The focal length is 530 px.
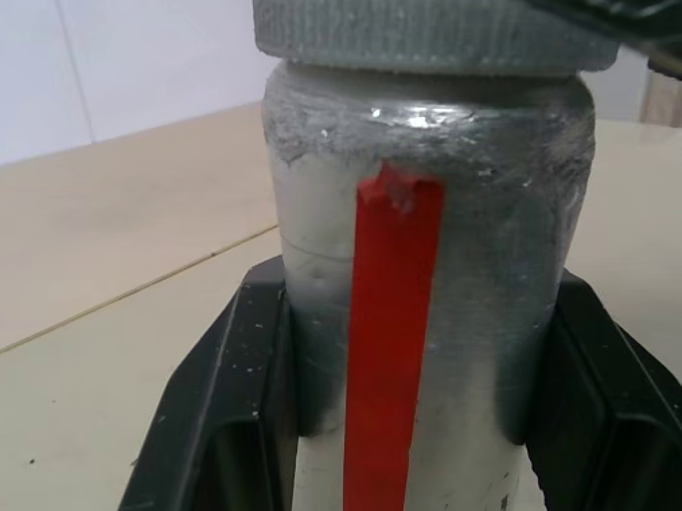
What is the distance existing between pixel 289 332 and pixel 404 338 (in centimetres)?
2.0

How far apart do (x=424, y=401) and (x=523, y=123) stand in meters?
0.037

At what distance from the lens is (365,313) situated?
6.2 centimetres

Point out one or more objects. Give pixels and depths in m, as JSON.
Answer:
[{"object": "jar", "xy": [458, 315], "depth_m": 0.063}]

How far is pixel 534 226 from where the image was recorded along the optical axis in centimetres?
6.1

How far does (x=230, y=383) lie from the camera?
0.063 metres

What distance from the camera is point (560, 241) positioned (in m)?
0.065

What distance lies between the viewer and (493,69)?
5.4cm

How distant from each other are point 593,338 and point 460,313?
20 millimetres

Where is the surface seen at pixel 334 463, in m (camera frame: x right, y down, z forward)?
(-0.001, 0.031, 0.081)

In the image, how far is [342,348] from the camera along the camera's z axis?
71 mm

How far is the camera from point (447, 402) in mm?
70

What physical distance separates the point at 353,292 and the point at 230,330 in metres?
0.019

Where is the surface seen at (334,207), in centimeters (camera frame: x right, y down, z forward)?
(-0.1, -0.6, 6.2)

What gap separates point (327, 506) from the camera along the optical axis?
8.6cm
